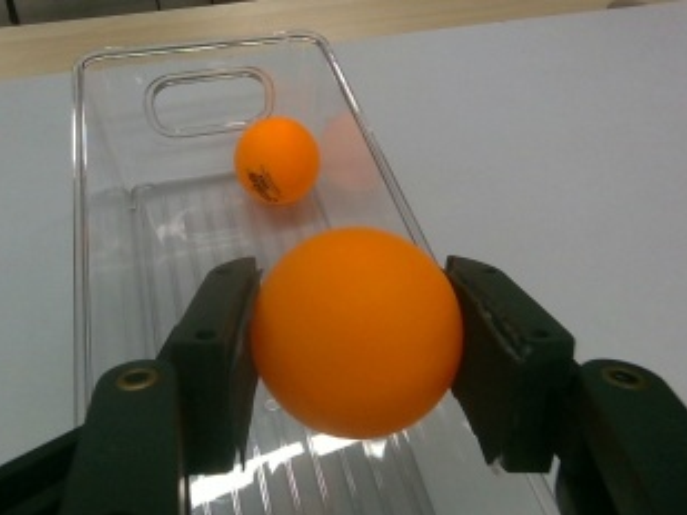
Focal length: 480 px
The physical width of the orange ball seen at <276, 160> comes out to 0.04 meters.
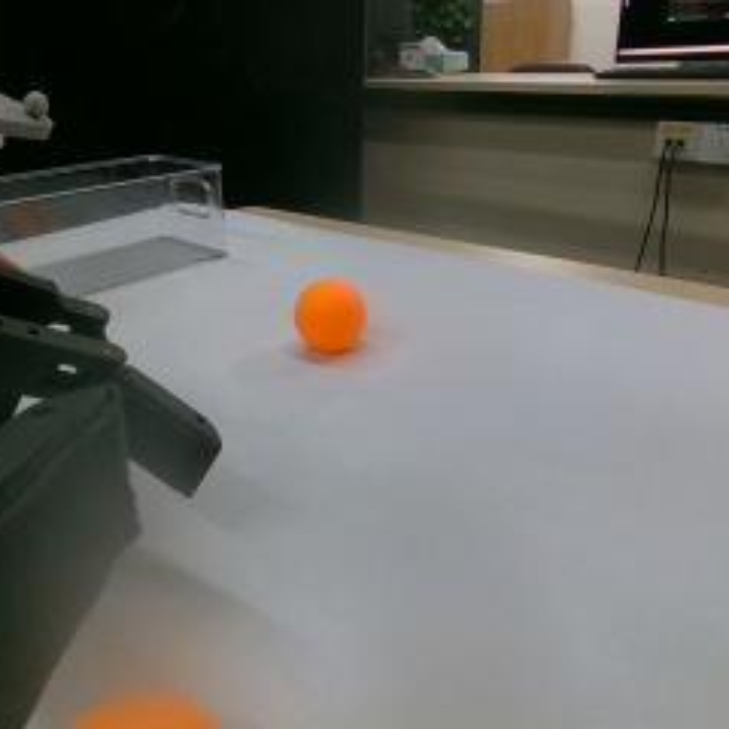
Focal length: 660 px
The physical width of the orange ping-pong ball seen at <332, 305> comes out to 0.04 meters.
